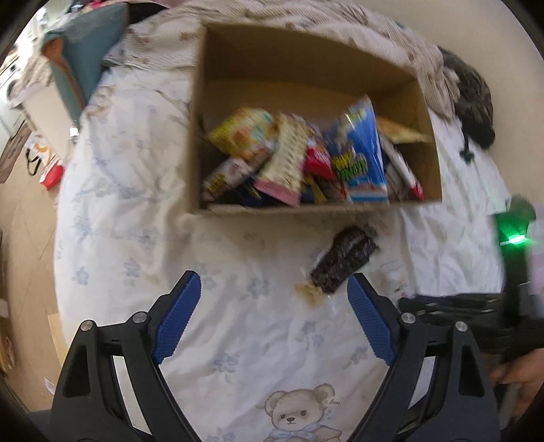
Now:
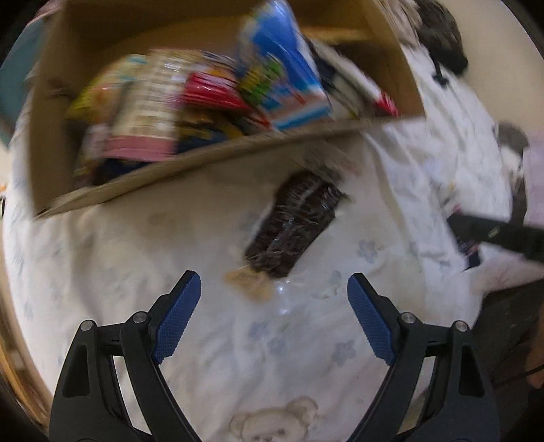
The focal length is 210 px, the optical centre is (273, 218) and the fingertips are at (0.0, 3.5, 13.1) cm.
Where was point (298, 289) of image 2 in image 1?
[339, 303]
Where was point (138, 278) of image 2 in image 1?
[228, 275]
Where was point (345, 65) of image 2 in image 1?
[397, 158]
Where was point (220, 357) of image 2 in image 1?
[277, 343]
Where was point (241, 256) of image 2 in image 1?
[307, 274]
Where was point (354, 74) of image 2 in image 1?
[401, 166]
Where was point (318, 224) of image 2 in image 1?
[358, 263]
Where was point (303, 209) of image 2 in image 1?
[351, 251]
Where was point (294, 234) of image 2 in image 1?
[343, 267]
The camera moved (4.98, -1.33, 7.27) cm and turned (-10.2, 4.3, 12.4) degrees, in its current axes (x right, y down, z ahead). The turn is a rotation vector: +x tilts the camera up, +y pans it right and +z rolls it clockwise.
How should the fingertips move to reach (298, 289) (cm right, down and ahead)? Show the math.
In image 1: (339, 303)
Lens distortion: too large to triangulate
Depth ≈ 14.4 cm
Right of the camera ≈ 1.8 cm
Down from the camera ≈ 5.2 cm
Offset = (right, down, depth) − fingertips = (1.8, 5.2, 14.4) − (0.0, 3.5, 13.1) = (1.8, 1.7, 1.3) cm
Would the fingertips close on that exact spot? no
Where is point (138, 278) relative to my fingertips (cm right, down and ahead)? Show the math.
In image 1: (228, 275)
Lens distortion: too large to triangulate
Depth ≈ 12.7 cm
Right of the camera ≈ -9.9 cm
Down from the camera ≈ 4.4 cm
Offset = (right, down, depth) − fingertips = (-9.9, 4.4, 12.7) − (0.0, 3.5, 13.1) = (-9.9, 0.9, -0.4) cm
Would the fingertips close on that exact spot? no
